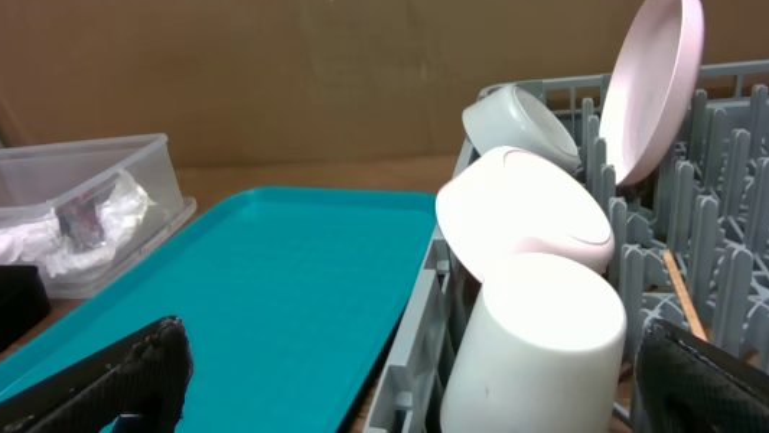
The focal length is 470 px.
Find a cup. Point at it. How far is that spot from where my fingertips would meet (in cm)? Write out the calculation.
Where the fingertips would meet: pixel (410, 343), depth ≈ 9.5 cm
Cup: pixel (540, 338), depth ≈ 16.6 cm
Ahead = object depth − fingertip depth = 16.6 − 9.5 = 7.1 cm
Right of the fingertips ≈ 4.6 cm
Down from the fingertips ≈ 2.5 cm
Total distance = √(ahead² + right² + down²) = √(7.1² + 4.6² + 2.5²) = 8.8 cm
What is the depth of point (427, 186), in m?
0.575
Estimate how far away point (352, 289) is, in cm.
41.4
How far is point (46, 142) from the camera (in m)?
0.871
